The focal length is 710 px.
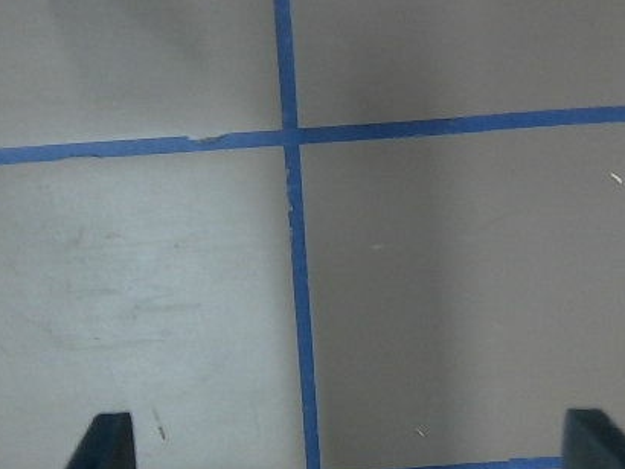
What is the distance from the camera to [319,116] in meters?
0.439

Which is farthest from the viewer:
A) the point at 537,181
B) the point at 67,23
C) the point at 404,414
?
the point at 404,414

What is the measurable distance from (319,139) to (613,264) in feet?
0.685

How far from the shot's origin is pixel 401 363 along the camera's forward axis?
47.7cm

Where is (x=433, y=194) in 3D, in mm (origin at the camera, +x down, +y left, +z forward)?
(-25, -76, 453)

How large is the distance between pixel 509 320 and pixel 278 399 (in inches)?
6.42

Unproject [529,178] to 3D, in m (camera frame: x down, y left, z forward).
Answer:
(-0.035, -0.137, 0.454)

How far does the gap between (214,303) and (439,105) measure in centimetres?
19.0

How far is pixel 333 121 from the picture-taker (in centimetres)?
44.0

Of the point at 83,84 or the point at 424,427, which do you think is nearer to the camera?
the point at 83,84

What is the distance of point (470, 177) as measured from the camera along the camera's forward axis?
0.452 metres

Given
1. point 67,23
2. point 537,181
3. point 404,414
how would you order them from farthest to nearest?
point 404,414 → point 537,181 → point 67,23

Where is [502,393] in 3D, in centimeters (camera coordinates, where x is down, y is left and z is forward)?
(10.8, -12.9, 48.5)

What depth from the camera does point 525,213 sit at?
0.458 meters

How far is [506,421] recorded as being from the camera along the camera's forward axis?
490 mm

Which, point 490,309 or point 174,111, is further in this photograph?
point 490,309

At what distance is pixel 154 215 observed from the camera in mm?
448

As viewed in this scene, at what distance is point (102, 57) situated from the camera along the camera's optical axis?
1.397ft

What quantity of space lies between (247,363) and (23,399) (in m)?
0.152

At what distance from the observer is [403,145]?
0.445m

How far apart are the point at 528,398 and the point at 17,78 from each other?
38.8cm

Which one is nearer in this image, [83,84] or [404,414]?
[83,84]

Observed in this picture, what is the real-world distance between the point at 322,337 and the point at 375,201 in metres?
0.096
